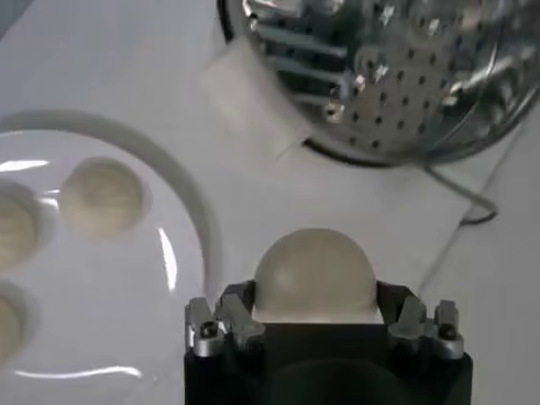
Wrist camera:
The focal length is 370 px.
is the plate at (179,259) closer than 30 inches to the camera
yes
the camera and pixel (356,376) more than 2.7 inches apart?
yes
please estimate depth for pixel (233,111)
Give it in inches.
10.6 inches
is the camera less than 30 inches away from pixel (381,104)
yes
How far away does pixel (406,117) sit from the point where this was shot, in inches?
13.7 inches
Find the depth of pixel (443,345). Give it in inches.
5.7 inches
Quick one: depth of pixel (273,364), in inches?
5.6 inches
